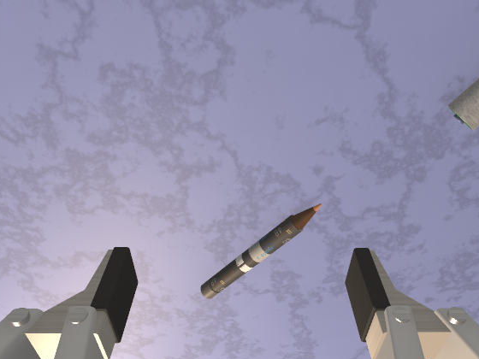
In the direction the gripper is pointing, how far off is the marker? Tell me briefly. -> 8.8 centimeters or so.
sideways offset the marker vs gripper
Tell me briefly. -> It comes to 0.8 centimeters to the right.
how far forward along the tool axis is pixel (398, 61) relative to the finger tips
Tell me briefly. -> I'd say 10.0 centimeters.
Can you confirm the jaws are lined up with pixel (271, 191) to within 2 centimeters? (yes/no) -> no
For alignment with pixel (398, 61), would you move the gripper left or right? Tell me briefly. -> Right for pixel (398, 61).
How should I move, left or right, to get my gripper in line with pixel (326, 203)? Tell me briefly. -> Right.
